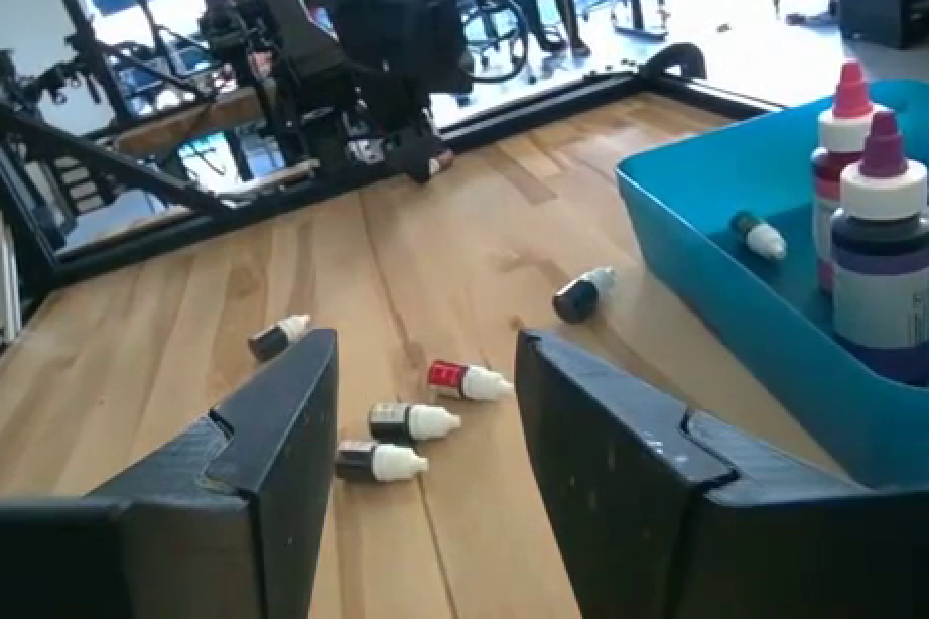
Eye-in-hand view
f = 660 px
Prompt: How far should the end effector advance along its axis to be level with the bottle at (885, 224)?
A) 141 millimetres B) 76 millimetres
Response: A) 141 millimetres

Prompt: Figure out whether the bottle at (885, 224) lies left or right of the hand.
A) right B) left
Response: A) right

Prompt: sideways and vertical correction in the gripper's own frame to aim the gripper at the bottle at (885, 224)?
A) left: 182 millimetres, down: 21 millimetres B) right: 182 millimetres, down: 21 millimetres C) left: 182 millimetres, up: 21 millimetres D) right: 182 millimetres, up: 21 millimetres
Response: B) right: 182 millimetres, down: 21 millimetres

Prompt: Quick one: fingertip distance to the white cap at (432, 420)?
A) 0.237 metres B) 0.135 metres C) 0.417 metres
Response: A) 0.237 metres

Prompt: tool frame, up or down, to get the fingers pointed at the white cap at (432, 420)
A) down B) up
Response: A) down

